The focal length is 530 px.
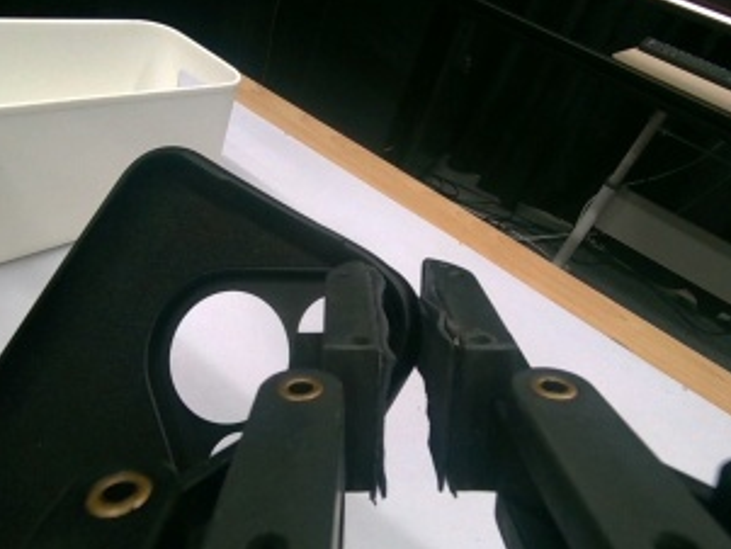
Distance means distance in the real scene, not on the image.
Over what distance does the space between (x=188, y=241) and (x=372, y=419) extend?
0.047m

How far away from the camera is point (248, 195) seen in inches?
3.75

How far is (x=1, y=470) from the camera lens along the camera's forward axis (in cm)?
8.9

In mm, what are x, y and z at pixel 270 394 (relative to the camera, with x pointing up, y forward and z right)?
(-15, 67, -12)

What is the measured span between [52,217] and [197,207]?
0.766 feet

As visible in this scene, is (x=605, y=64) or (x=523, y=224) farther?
(x=523, y=224)

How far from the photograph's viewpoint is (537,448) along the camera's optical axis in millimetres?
61

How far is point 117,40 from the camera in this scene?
0.346 meters

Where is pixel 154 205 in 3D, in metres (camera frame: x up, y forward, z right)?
(0.013, 0.096, -0.039)

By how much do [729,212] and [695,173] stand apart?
0.167 metres

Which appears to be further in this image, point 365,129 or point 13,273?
point 365,129

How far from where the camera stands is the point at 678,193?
1.723 metres

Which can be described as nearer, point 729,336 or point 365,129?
point 365,129

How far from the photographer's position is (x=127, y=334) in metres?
0.094

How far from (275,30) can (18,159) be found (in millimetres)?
1350

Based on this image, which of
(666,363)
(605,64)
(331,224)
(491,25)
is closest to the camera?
(331,224)

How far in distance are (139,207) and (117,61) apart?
318 millimetres

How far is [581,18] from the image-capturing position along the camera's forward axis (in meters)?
1.805

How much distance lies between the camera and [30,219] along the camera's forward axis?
0.892 feet

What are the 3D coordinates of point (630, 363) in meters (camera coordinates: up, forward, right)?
(-0.066, 0.395, 0.196)

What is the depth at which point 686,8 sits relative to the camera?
134.7 cm

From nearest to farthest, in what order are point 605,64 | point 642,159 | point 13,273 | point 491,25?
1. point 13,273
2. point 605,64
3. point 491,25
4. point 642,159

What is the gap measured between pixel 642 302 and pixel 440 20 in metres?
1.190
